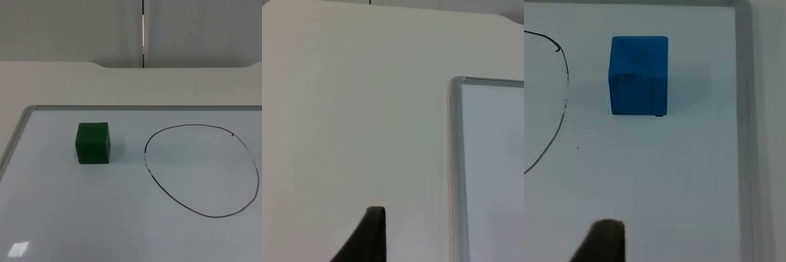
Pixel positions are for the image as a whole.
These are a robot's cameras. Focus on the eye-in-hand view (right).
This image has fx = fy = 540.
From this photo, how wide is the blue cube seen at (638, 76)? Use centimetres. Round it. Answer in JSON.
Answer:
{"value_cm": 5}
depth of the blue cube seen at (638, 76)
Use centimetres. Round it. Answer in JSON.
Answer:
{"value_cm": 45}
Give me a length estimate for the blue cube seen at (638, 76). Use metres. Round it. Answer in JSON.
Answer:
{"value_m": 0.07}
